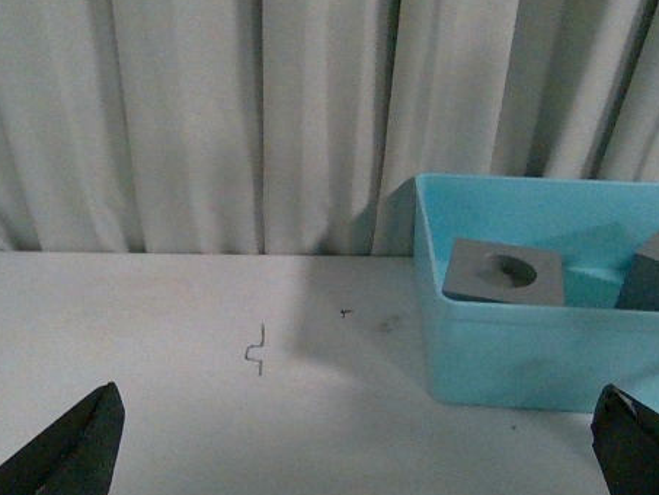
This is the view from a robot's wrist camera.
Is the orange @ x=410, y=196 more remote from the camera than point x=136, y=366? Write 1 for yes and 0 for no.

No orange in this image.

Is point x=485, y=236 or point x=0, y=40 the nearer one?

Point x=0, y=40.

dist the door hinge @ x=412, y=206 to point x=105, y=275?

No door hinge visible.

Point to any box.

x=556, y=339

At what distance from the camera does point x=6, y=73 appear?

51.9cm.

